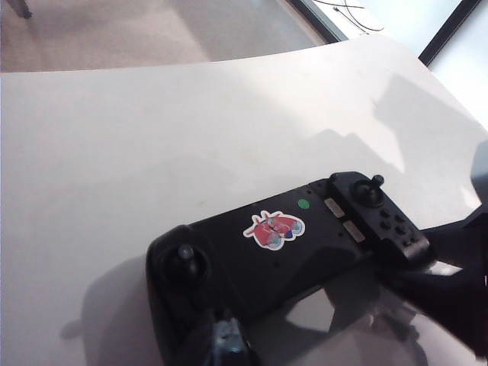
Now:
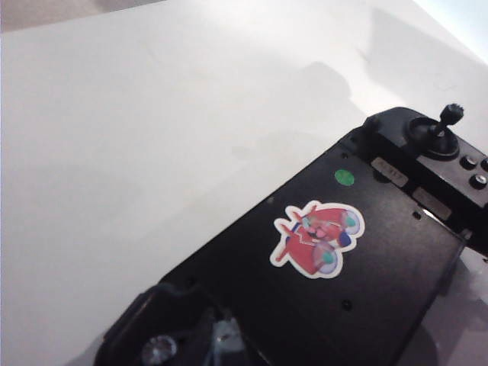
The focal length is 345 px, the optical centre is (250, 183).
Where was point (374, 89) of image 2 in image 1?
[373, 123]
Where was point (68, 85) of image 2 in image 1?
[195, 94]
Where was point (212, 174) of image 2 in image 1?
[257, 147]
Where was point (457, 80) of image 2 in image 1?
[444, 128]
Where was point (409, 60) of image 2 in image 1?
[407, 110]
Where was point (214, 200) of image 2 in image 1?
[255, 159]
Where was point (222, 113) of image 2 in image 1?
[269, 120]
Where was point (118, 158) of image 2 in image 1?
[213, 130]
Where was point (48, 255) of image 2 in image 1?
[178, 161]
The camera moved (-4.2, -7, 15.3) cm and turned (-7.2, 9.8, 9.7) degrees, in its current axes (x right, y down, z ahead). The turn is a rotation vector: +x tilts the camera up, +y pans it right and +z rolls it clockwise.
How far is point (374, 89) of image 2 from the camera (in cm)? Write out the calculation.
Match in image 1: (373, 123)
Lens distortion: small
With the camera's turn undone = (373, 123) rotated by (7.2, -9.8, -9.7) degrees = (298, 66)
Shift in x = 298 - 374 = -76 px
Pixels from centre = 298 - 250 = 48 px
Depth = (focal length * move right - pixels from centre * move ahead) / shift = (345 * (-4.2) - 48 * 15.3) / (-76) = (-1449 - 734.4) / (-76) = -2183.4 / (-76) = 28.7 cm
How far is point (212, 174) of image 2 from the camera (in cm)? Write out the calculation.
Match in image 1: (257, 147)
Lens distortion: small
With the camera's turn undone = (257, 147) rotated by (7.2, -9.8, -9.7) degrees = (187, 106)
Shift in y = 106 - 174 = -68 px
Pixels from centre = 106 - 183 = -77 px
Depth = (focal length * move down - pixels from centre * move ahead) / shift = (345 * (-7) - (-77) * 15.3) / (-68) = (-2415 - (-1178.1)) / (-68) = -1236.9 / (-68) = 18.2 cm
